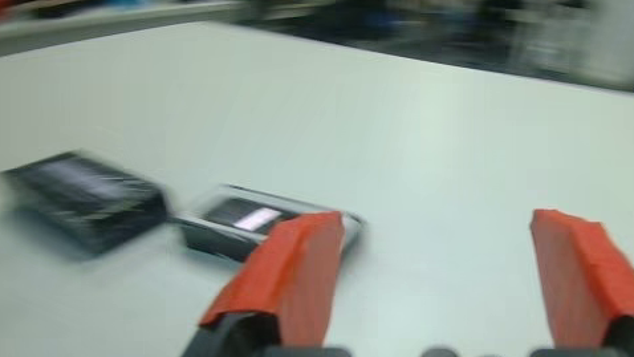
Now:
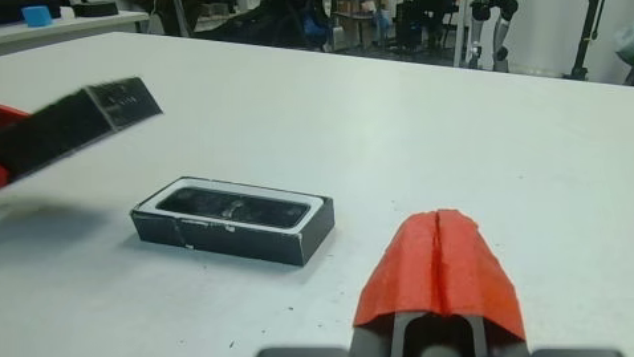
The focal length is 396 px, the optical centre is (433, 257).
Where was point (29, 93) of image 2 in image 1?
[100, 81]
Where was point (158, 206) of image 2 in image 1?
[201, 216]
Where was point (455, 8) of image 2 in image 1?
[524, 5]
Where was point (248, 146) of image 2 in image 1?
[293, 152]
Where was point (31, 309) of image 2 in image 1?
[71, 308]
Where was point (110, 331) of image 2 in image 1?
[139, 339]
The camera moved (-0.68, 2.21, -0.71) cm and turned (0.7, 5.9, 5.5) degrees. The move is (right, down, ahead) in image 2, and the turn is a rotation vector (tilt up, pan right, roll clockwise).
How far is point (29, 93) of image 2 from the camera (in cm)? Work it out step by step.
Match in image 1: (100, 81)
Lens distortion: too large to triangulate
Depth by eye ~ 44.1 cm
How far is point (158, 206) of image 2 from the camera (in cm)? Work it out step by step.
Match in image 1: (201, 216)
Lens distortion: small
Without the rotation = (201, 216) rotated by (-0.7, -5.9, -5.5) degrees = (140, 244)
Parallax in y = 244 - 206 = 38 px
Pixels from centre = 244 - 257 = -13 px
Depth = (focal length * move down - pixels from centre * move ahead) / parallax = (396 * 2.21 - (-13) * (-0.71)) / 38 = (875.16 - 9.23) / 38 = 865.93 / 38 = 22.8 cm
